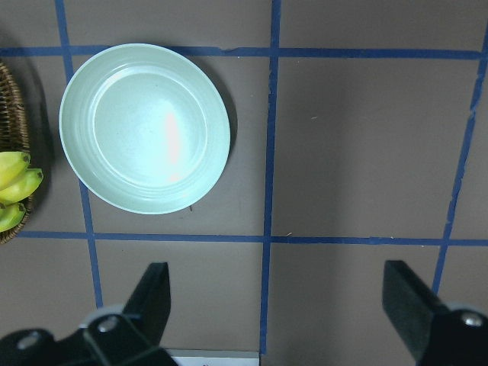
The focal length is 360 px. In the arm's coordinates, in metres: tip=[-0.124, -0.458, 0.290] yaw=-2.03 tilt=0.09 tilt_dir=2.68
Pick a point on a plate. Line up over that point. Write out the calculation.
Plate: at (146, 128)
Where the gripper would land: (264, 143)
Gap right in the picture ≈ -0.141 m
Gap up in the picture ≈ 0.023 m
Picture right, in the arm's axes = (cos(yaw), sin(yaw)) = (cos(-2.03), sin(-2.03)) = (-0.443, -0.896)
Picture up, in the arm's axes = (-sin(yaw), cos(yaw)) = (0.896, -0.443)
Move = gap right × picture right + gap up × picture up = -0.141 × (-0.443, -0.896) + 0.023 × (0.896, -0.443) = (0.083, 0.116) m
New position = tip + move = (-0.124, -0.458) + (0.083, 0.116) = (-0.041, -0.342) m
Distance to move = √(0.083² + 0.116²) = 0.143 m
Lined up already (within 0.02 m)? 0.143 ≥ 0.02, so no
